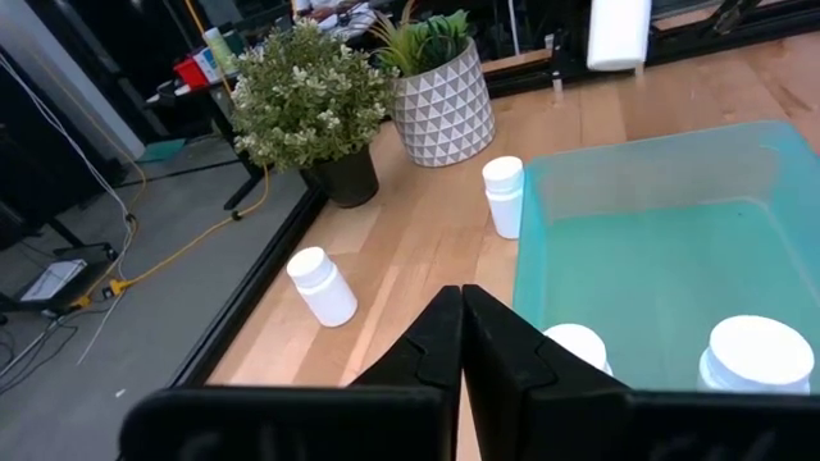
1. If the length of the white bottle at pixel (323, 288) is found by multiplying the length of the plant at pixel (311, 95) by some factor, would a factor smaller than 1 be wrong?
no
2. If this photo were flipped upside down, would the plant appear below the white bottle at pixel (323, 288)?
yes
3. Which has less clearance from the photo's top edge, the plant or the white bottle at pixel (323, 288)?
the plant
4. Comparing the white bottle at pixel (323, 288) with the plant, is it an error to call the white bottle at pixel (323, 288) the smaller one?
no
